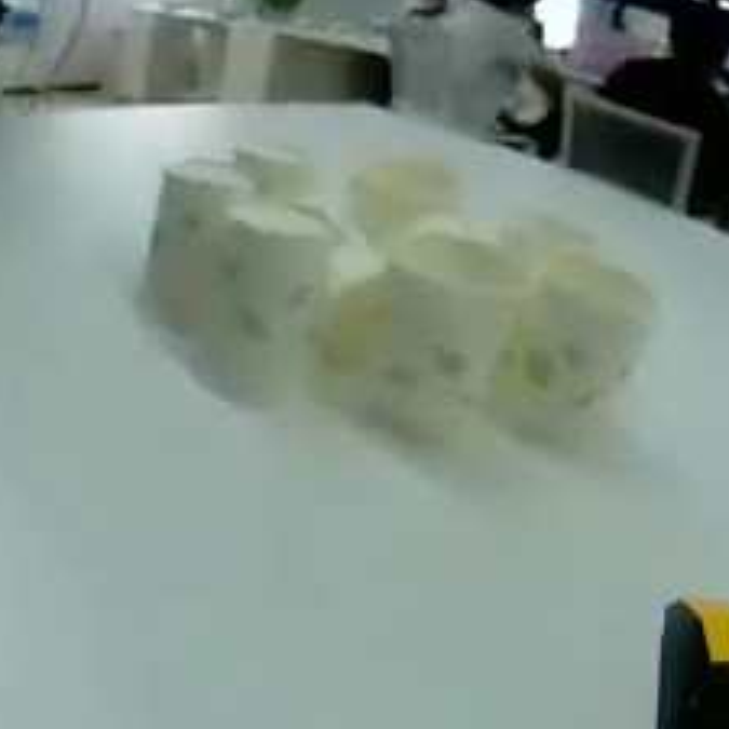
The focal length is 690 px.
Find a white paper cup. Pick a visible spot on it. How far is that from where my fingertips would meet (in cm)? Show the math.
Where the fingertips would meet: pixel (334, 580), depth ≈ 12.8 cm
White paper cup: pixel (455, 289), depth ≈ 28.1 cm
Forward = object depth − fingertip depth = 28.1 − 12.8 = 15.3 cm
Right of the fingertips ≈ 6.3 cm
Down from the fingertips ≈ -6.0 cm
Straight-line distance = √(forward² + right² + down²) = √(15.3² + 6.3² + (-6.0)²) = 17.6 cm
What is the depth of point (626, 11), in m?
2.635
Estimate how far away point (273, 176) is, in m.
0.420
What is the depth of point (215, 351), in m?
0.329
